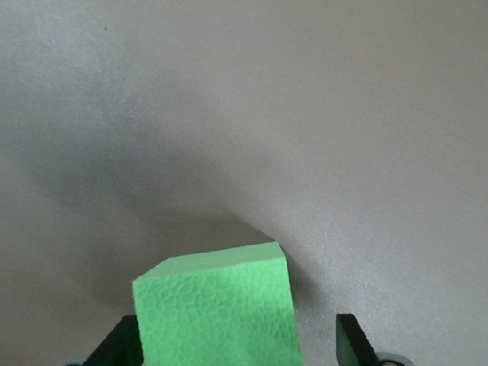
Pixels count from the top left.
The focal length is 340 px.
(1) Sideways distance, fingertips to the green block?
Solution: 6 mm to the left
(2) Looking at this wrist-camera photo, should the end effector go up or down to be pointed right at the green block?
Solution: up
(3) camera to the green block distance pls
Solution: 127 mm
